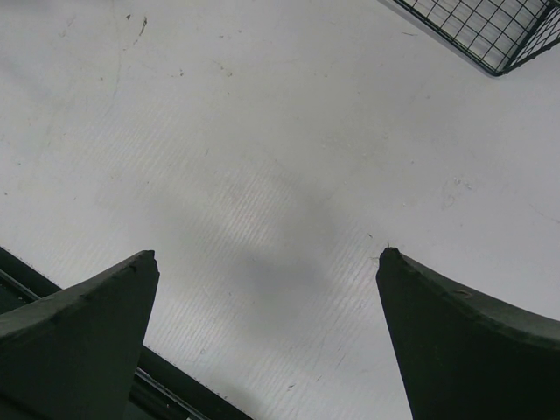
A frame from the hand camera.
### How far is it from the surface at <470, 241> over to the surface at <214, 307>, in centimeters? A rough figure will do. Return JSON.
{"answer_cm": 22}

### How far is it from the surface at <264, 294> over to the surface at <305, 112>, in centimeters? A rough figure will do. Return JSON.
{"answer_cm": 16}

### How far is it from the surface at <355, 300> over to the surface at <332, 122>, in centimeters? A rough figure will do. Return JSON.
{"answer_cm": 15}

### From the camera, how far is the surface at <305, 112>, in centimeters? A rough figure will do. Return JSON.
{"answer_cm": 32}

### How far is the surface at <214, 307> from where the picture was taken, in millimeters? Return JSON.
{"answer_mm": 317}

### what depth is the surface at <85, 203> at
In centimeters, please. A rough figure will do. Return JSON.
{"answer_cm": 32}

